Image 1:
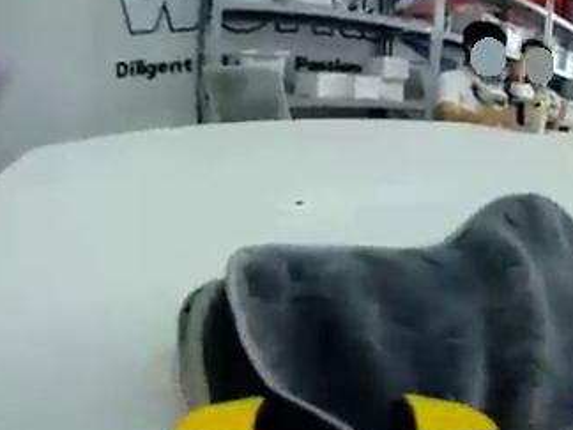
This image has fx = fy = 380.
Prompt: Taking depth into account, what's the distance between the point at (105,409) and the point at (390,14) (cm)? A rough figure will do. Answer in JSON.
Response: {"value_cm": 323}

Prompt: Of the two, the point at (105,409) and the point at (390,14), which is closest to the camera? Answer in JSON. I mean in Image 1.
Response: {"value": "point at (105,409)"}

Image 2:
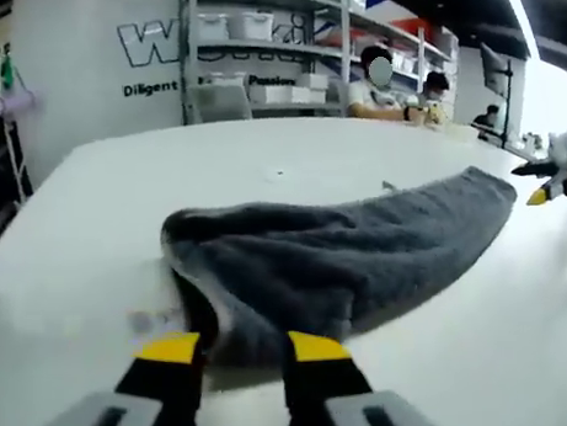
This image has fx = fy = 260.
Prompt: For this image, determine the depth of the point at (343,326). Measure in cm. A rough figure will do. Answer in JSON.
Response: {"value_cm": 16}

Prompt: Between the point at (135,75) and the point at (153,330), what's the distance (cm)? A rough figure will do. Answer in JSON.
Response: {"value_cm": 244}

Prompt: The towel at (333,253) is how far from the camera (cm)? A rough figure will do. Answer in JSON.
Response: {"value_cm": 20}

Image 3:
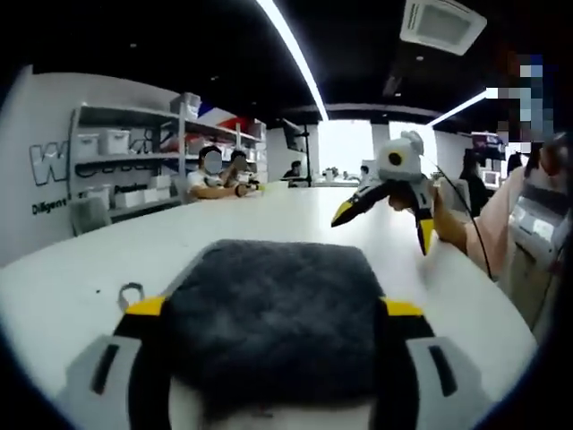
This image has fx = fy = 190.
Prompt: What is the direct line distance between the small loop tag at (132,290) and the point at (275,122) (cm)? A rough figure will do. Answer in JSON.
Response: {"value_cm": 609}

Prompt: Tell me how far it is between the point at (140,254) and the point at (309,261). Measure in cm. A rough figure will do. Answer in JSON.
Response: {"value_cm": 37}

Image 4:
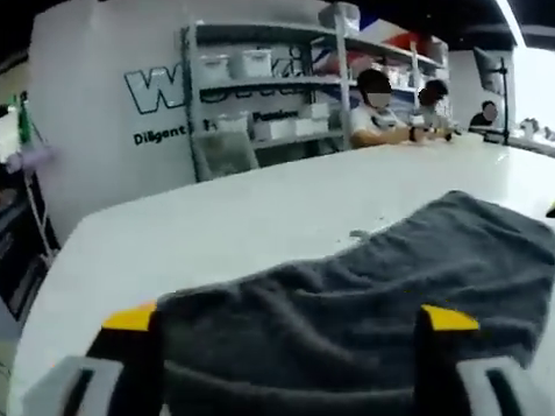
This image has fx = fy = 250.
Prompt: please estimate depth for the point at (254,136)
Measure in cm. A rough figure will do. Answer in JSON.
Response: {"value_cm": 250}

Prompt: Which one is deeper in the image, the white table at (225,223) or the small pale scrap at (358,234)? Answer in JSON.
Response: {"value": "white table"}

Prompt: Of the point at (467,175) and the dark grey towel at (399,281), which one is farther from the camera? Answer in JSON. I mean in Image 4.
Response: {"value": "point at (467,175)"}

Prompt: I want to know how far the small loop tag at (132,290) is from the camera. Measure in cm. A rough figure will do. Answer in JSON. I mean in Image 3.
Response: {"value_cm": 19}

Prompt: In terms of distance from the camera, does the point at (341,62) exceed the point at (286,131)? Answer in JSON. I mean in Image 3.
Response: {"value": true}

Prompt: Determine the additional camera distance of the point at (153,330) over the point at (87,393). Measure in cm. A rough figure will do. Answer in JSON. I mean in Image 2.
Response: {"value_cm": 6}

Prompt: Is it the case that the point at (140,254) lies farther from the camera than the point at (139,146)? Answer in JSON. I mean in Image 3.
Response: {"value": false}

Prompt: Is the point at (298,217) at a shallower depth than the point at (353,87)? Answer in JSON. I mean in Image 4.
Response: {"value": true}

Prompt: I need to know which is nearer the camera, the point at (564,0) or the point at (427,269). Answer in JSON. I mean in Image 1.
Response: {"value": "point at (427,269)"}

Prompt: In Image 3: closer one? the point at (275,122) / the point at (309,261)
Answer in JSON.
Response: {"value": "point at (309,261)"}

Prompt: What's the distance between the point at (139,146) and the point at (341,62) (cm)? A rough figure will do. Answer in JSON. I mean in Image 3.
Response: {"value_cm": 365}

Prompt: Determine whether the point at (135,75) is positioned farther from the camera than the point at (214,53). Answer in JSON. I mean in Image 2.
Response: {"value": false}

